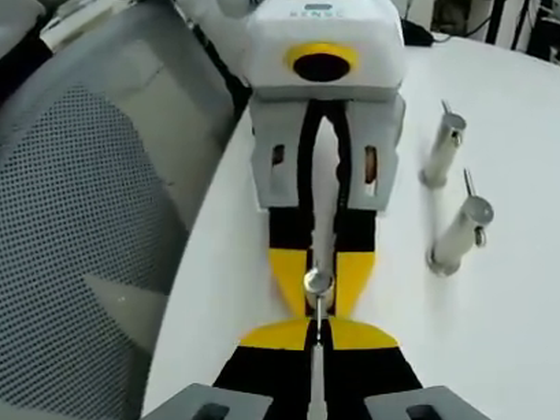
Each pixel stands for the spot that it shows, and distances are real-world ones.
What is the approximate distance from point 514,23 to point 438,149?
6.598ft

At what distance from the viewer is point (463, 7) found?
147.8 centimetres

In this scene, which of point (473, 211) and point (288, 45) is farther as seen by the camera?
point (473, 211)

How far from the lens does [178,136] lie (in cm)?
26.2

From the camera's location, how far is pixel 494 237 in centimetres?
18.1

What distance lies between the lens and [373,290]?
0.18 metres

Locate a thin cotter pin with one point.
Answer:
(321, 316)

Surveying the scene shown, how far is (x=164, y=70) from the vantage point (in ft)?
0.78

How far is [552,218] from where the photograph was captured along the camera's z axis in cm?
17.7

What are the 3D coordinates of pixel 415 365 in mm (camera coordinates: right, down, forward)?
(79, 97, 144)

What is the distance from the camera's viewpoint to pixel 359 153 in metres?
0.14

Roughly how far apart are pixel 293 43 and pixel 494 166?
0.781 feet

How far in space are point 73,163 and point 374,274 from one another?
0.757 feet

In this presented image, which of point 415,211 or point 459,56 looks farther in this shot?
point 459,56

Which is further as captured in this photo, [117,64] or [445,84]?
[445,84]

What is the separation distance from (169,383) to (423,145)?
285 mm

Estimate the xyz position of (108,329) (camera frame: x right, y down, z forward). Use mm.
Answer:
(-135, 94, 184)

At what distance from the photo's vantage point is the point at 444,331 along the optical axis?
15.2 cm
